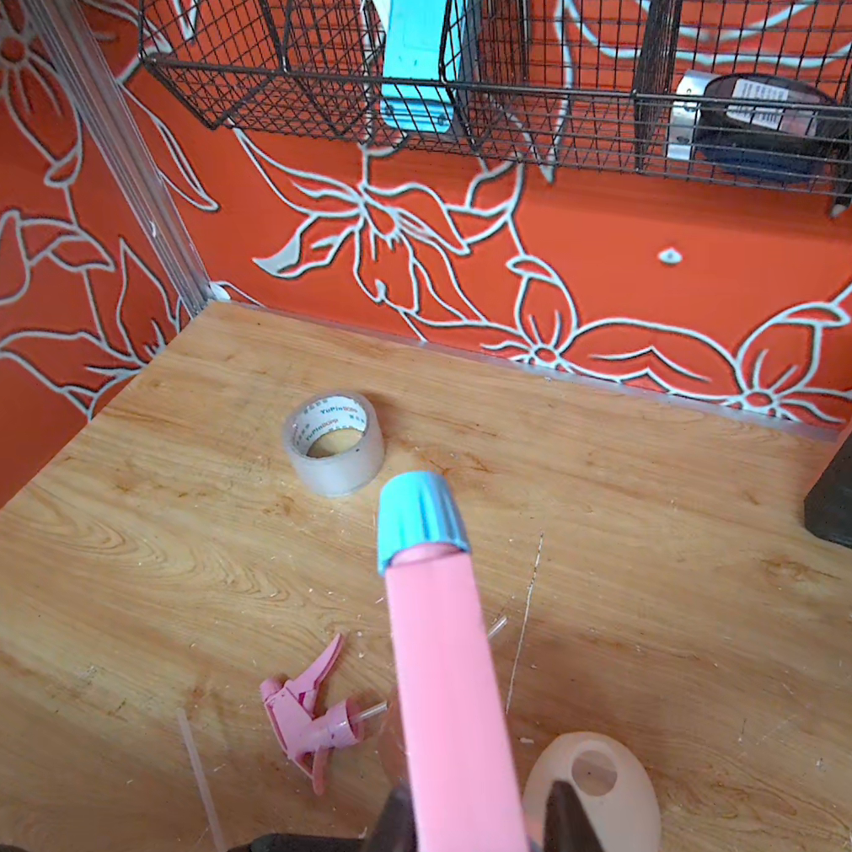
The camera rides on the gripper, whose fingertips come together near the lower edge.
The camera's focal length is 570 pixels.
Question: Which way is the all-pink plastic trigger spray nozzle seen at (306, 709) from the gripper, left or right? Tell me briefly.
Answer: The all-pink plastic trigger spray nozzle seen at (306, 709)? left.

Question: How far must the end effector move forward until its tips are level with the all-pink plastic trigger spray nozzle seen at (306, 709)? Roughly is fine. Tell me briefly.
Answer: Looks like 0.25 metres.

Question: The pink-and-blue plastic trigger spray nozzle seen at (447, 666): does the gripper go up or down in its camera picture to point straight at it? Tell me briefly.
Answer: It's up.

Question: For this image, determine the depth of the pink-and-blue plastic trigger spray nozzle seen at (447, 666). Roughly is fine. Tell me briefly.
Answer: About 0.09 metres.

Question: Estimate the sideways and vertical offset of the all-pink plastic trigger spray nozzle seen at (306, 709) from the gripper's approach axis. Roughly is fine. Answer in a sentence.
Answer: It's 0.14 metres to the left and 0.24 metres down in the gripper's frame.

